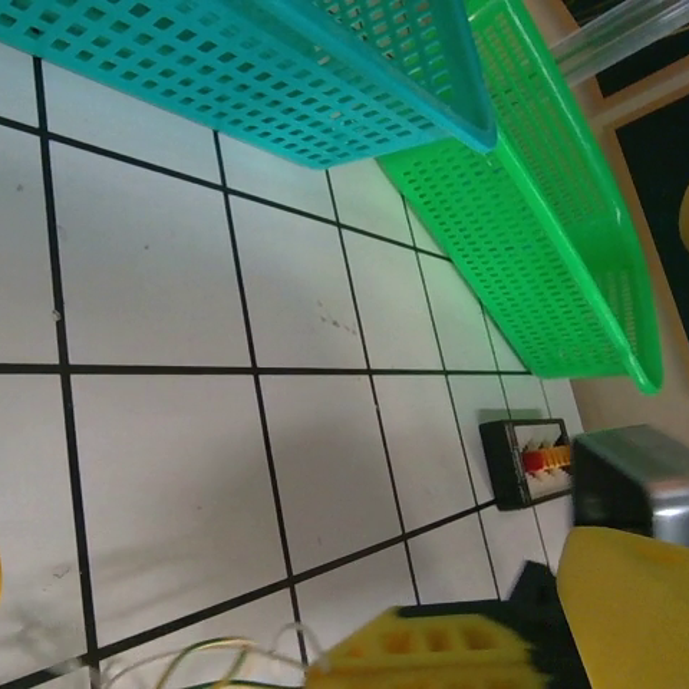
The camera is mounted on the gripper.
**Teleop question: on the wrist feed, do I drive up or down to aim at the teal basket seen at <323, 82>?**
up

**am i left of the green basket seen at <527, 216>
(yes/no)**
Yes.

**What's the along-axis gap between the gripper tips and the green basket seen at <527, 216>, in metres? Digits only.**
0.335

